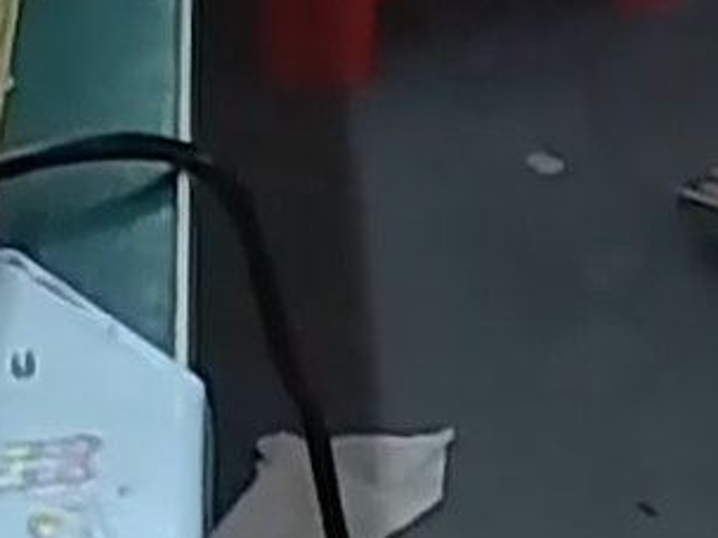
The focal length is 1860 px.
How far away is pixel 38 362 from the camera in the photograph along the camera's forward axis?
1.048 feet

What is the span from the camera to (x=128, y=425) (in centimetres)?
30.7

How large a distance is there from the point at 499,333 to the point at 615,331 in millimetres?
220

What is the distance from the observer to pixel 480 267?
1558mm

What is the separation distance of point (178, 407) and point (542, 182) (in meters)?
1.27

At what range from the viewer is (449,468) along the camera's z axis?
131.9 cm

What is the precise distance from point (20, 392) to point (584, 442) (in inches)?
41.17

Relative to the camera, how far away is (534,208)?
1.57 meters

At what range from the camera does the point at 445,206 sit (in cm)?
155.1

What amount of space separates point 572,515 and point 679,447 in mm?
91

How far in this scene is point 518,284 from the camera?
1.57m

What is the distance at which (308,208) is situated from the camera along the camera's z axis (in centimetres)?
149.5

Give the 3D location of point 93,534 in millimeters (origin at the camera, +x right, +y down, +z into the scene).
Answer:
(-41, 41, 292)

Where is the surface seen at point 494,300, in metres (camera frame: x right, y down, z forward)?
(0.114, 0.026, 1.560)

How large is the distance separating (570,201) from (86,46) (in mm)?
1156

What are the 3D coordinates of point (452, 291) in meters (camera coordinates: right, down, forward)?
(0.078, 0.018, 1.549)

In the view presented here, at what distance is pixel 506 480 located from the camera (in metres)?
1.31
